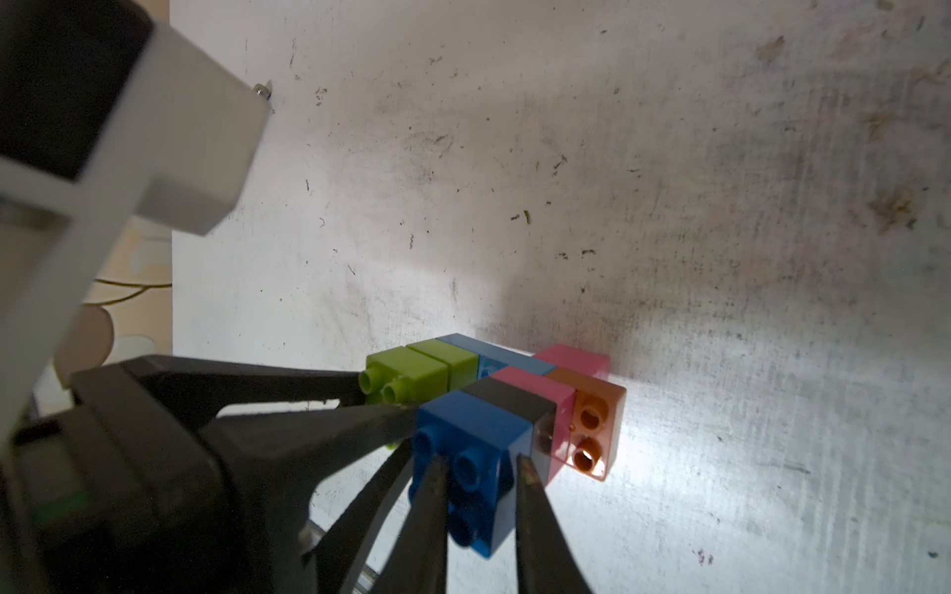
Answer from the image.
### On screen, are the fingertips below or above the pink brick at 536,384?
below

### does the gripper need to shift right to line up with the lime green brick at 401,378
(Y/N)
N

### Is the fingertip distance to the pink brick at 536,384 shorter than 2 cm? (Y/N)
N

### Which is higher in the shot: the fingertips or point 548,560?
the fingertips

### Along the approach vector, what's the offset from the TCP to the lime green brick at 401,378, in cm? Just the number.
5.1

